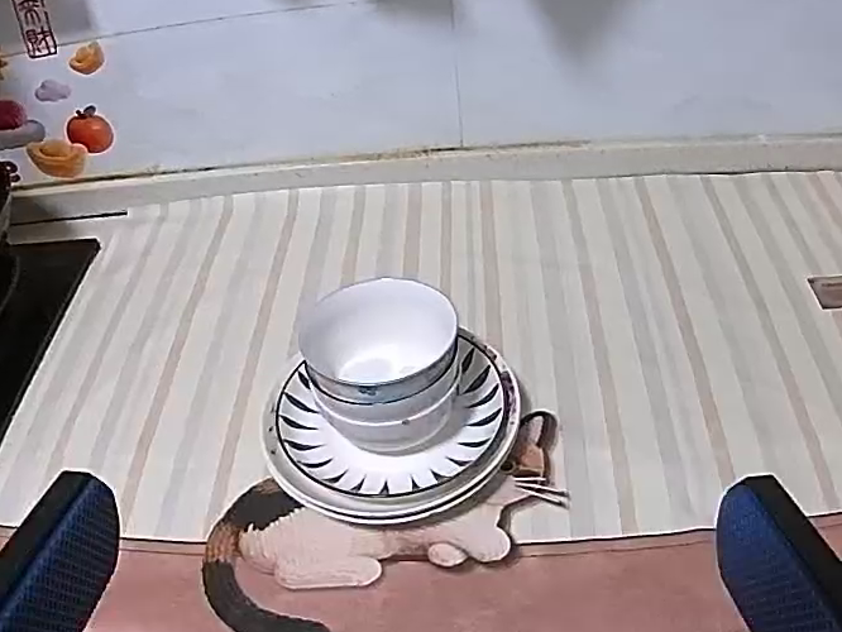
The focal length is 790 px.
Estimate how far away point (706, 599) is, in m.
0.486
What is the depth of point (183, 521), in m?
0.581
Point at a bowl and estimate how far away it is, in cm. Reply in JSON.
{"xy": [373, 343], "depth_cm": 58.8}
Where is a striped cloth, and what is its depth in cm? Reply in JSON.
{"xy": [655, 309], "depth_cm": 72.2}
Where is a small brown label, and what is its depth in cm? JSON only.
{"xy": [837, 291], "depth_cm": 71.3}
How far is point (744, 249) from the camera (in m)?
0.775
